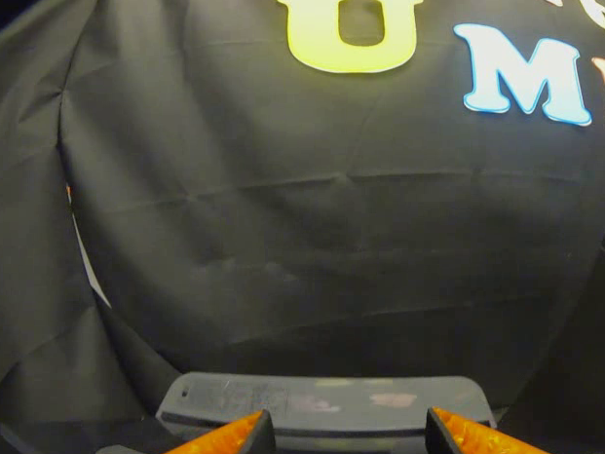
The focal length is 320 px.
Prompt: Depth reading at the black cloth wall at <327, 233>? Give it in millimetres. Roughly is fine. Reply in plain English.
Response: The estimated depth of the black cloth wall at <327, 233> from the camera is 680 millimetres.

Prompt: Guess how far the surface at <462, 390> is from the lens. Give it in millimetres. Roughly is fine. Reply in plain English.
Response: From the viewpoint of this photo, the surface at <462, 390> is 265 millimetres away.

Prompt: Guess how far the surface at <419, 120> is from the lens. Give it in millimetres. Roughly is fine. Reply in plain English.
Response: In this image, the depth of the surface at <419, 120> is roughly 619 millimetres.

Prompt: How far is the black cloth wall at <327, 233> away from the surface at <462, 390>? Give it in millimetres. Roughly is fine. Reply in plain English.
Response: Measured point to point, the black cloth wall at <327, 233> and the surface at <462, 390> are 467 millimetres apart.

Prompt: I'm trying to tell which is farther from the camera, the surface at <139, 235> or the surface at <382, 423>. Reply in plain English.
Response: Out of the surface at <139, 235> and the surface at <382, 423>, the one further from the camera is the surface at <139, 235>.

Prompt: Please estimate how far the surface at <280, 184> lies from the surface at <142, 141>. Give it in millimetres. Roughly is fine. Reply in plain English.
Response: As the crow flies, the surface at <280, 184> to the surface at <142, 141> is 307 millimetres.

